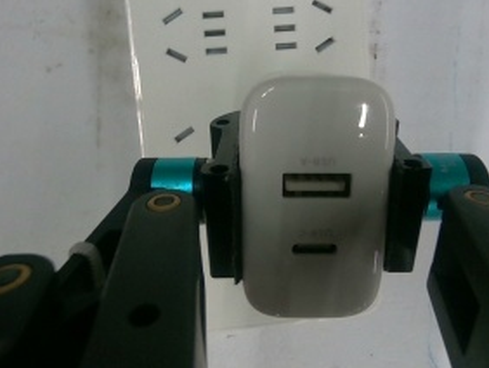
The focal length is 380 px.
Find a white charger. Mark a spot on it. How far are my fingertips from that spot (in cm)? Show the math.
Where the fingertips would meet: at (299, 191), depth ~ 11.2 cm
White charger: at (318, 124), depth ~ 8.7 cm
Ahead = object depth - fingertip depth = 8.7 - 11.2 = -2.5 cm
Right of the fingertips ~ 0.2 cm
Down from the fingertips ~ -1.7 cm
Distance = sqrt(ahead**2 + right**2 + down**2) = sqrt((-2.5)**2 + 0.2**2 + (-1.7)**2) = 3.0 cm
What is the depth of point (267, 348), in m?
0.179
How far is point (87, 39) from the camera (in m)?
0.158
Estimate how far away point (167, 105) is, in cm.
13.4
